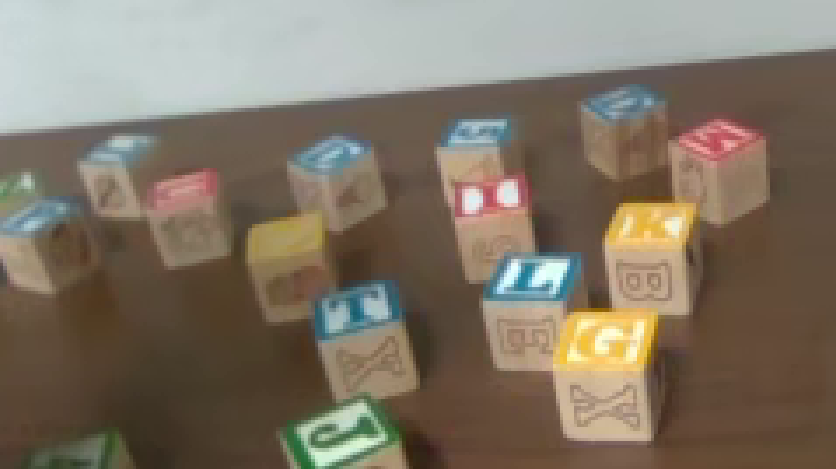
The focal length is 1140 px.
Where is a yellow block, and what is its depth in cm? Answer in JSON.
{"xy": [610, 337], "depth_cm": 35.5}
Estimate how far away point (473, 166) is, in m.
0.489
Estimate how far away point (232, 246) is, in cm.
50.4
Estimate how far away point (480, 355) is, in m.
0.409
